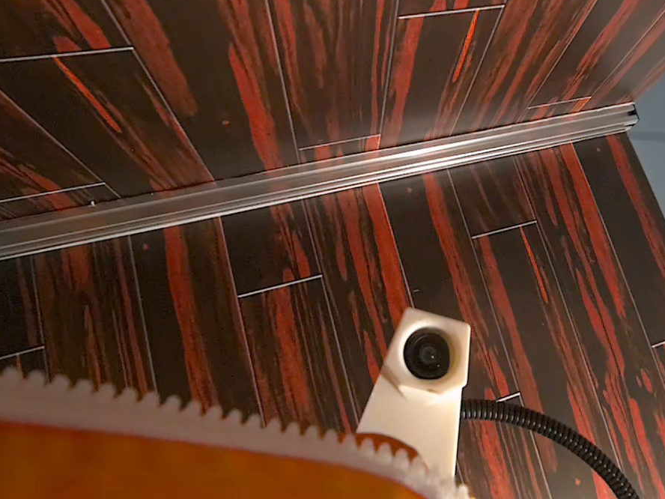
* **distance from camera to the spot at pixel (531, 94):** 68.2 cm
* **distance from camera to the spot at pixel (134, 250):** 75.0 cm
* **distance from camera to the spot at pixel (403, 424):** 20.4 cm
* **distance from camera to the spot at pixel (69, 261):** 74.8 cm
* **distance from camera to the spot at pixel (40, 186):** 67.5 cm
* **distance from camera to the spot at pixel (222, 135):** 63.3 cm
